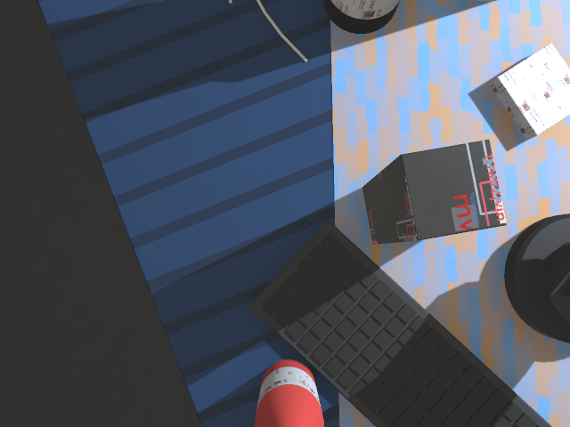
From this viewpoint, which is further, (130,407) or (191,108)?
(130,407)

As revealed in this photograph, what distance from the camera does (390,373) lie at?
1.953 feet

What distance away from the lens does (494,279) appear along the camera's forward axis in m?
0.616

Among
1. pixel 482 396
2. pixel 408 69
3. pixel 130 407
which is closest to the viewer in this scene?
pixel 482 396

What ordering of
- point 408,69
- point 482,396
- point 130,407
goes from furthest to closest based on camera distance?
1. point 130,407
2. point 408,69
3. point 482,396

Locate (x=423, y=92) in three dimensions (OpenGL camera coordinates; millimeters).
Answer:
(159, 139, -631)

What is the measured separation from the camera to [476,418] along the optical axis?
0.589 meters

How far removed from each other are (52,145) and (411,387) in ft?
3.276

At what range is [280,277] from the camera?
0.603 metres

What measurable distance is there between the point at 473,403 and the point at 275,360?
21.8cm

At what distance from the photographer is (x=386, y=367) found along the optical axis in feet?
1.947

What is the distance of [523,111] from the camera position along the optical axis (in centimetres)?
60.3

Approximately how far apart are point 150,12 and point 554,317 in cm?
56.1

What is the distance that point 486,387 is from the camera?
592 millimetres

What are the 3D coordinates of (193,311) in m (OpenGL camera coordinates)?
(-0.102, -0.110, -0.614)

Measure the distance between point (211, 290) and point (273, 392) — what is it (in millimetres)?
171

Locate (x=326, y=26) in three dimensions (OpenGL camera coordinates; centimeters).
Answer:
(4.8, 21.8, -63.8)

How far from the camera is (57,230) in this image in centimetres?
123.7

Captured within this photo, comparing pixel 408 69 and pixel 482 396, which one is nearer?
pixel 482 396

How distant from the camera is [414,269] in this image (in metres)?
0.617

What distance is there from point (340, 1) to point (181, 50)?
7.51 inches

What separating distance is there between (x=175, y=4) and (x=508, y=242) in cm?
47.0
